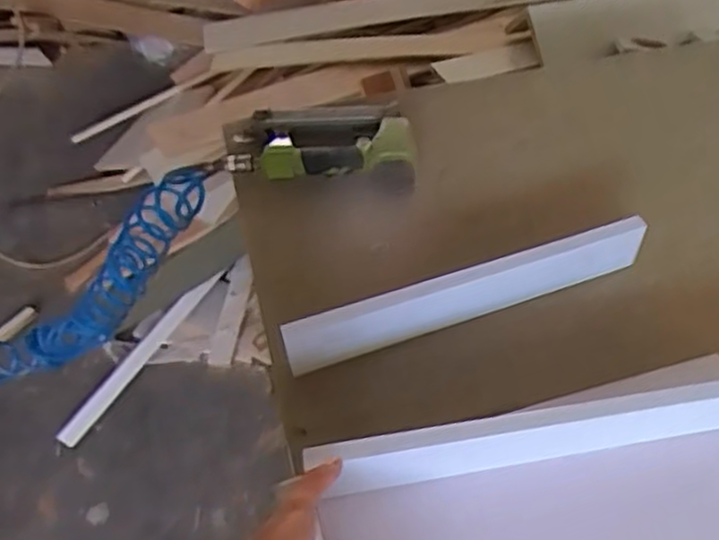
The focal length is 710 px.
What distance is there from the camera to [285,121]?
1.00 metres

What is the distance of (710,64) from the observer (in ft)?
3.26

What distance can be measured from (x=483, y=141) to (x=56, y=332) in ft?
2.75

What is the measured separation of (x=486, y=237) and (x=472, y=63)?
0.77 metres

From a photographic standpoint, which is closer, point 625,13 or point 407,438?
point 407,438

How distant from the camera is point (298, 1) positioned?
75.30 inches

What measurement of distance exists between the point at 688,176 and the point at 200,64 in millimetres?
1402

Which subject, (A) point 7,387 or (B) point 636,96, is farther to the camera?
(A) point 7,387

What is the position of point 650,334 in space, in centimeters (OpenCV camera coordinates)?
(33.1, 7.3, 76.8)

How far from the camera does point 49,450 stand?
156.7 centimetres

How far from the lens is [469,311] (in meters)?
0.80

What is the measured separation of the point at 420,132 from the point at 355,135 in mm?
86

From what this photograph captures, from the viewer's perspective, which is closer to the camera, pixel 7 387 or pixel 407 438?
pixel 407 438

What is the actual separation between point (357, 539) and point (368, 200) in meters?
0.44

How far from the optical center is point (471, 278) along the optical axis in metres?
0.76

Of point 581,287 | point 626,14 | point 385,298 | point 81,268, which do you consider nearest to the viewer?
point 385,298

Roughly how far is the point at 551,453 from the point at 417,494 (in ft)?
0.45

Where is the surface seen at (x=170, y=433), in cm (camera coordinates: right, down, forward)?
(-38.9, 34.7, 156.5)

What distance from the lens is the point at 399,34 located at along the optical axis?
1.67 m

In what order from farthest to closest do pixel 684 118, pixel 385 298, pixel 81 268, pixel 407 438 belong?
pixel 81 268, pixel 684 118, pixel 385 298, pixel 407 438

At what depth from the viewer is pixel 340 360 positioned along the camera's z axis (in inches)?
30.36

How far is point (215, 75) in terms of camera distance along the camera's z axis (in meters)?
1.88

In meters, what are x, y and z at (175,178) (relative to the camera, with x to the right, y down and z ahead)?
(-0.245, -0.124, 1.030)
